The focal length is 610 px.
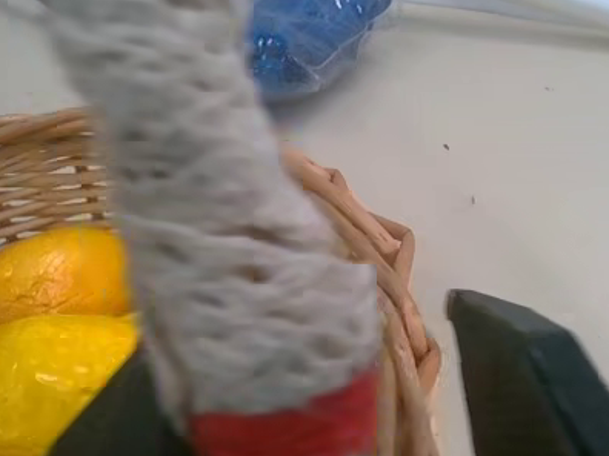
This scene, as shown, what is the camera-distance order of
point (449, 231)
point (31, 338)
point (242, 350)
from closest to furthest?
1. point (242, 350)
2. point (31, 338)
3. point (449, 231)

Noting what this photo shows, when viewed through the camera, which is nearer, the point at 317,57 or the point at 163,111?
the point at 163,111

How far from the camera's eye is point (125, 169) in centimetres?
6.3

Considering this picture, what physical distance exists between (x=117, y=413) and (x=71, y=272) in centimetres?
15.2

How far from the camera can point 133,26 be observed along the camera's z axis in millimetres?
61

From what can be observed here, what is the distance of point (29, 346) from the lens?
0.537 ft

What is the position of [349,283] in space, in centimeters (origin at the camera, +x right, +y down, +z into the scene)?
(0.5, 0.6, 6.6)

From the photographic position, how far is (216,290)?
60mm

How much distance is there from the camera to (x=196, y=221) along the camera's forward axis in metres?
0.061

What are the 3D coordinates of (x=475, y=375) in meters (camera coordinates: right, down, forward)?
(0.025, 0.022, 0.088)

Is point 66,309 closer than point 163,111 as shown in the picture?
No

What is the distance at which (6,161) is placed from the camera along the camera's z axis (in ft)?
0.750

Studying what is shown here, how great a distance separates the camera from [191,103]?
0.203 ft

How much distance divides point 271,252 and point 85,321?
13.1cm

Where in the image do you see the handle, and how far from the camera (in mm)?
(226, 295), 60 mm

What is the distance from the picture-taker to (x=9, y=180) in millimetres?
231

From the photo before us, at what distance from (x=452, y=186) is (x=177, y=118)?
0.275 meters

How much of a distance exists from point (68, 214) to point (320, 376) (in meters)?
0.209
